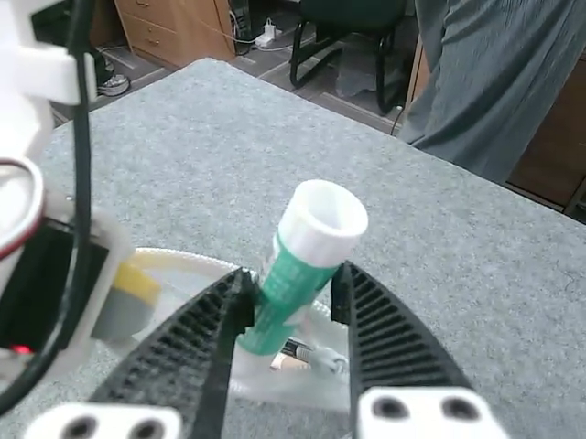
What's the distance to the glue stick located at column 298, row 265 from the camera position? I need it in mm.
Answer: Depth: 114 millimeters.
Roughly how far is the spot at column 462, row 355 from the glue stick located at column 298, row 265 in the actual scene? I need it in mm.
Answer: It's about 277 millimeters.
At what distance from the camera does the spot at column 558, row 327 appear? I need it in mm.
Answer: That's 348 millimeters.
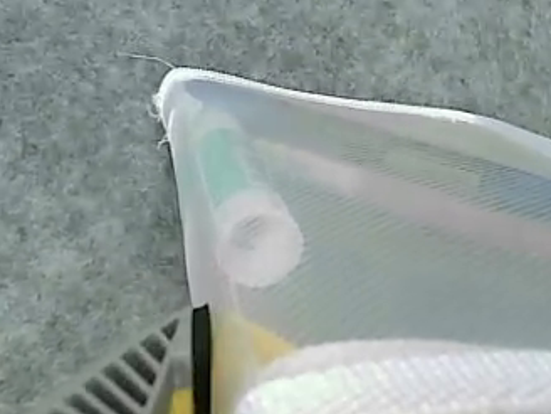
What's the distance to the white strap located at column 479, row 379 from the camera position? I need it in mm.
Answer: Depth: 106 millimeters.
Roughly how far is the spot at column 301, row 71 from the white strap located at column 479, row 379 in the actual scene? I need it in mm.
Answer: It's about 212 millimeters.
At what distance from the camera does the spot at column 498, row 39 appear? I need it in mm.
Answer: That's 322 millimeters.
